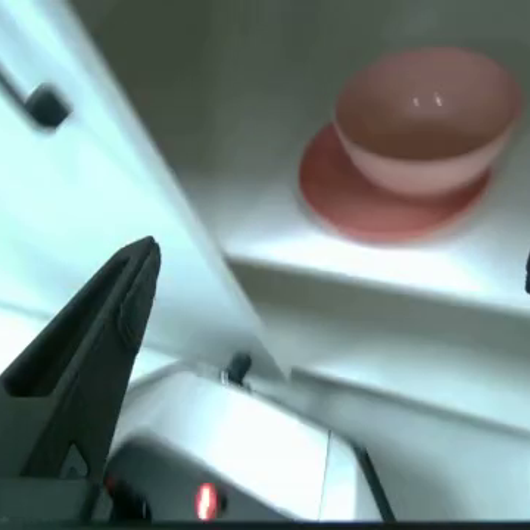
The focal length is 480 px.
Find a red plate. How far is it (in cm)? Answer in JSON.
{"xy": [396, 206], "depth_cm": 39.1}
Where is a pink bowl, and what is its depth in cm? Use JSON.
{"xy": [429, 114], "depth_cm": 41.7}
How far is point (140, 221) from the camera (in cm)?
37.4
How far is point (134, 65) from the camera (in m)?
0.60
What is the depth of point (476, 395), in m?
0.58
